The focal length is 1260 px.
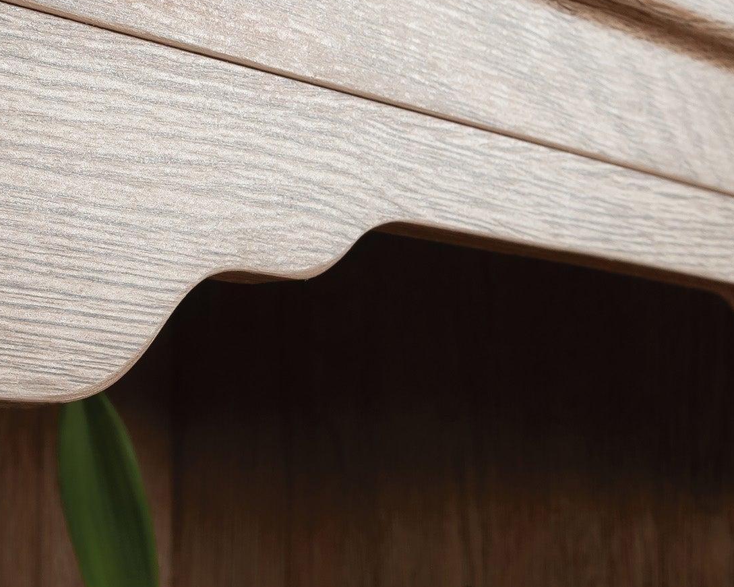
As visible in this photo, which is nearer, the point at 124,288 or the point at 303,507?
the point at 124,288

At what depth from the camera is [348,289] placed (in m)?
1.15

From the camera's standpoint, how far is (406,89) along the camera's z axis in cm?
45

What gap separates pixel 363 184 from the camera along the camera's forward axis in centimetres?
43

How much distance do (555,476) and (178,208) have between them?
73 cm

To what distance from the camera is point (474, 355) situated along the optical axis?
1.09 m

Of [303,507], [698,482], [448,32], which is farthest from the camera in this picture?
[303,507]

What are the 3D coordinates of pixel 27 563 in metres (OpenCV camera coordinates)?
(-0.28, 0.22, 1.02)

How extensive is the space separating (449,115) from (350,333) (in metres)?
0.69

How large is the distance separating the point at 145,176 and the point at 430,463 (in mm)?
768

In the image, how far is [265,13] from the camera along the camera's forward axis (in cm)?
41

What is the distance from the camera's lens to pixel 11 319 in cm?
33

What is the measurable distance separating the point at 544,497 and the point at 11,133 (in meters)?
0.78

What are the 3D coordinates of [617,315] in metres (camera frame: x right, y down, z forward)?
(0.20, 0.02, 1.03)

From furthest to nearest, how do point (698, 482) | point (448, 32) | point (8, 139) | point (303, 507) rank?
point (303, 507) > point (698, 482) > point (448, 32) > point (8, 139)

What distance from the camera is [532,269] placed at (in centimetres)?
107

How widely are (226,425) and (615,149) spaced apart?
27.8 inches

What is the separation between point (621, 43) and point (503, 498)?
59cm

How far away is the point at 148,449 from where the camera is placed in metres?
1.16

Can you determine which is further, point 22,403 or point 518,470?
point 518,470

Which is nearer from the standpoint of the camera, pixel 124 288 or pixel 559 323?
pixel 124 288

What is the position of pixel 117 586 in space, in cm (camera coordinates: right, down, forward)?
(-14, 17, 70)

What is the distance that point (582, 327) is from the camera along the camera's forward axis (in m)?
1.04
